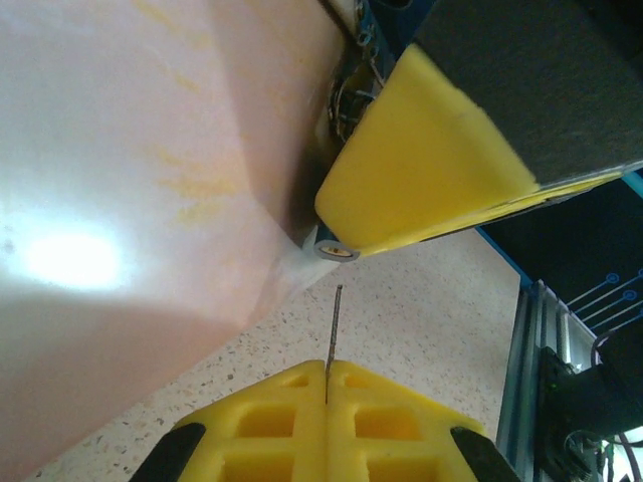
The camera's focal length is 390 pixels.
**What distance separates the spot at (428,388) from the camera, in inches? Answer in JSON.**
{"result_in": 12.8}

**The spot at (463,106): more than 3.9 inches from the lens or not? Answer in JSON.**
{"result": false}

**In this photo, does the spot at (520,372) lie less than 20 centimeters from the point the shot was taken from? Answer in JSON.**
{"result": false}

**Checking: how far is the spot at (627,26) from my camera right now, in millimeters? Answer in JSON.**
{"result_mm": 74}

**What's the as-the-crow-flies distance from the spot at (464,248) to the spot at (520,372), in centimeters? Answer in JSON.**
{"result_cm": 19.6}

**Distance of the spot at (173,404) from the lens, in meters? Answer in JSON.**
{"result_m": 0.198}

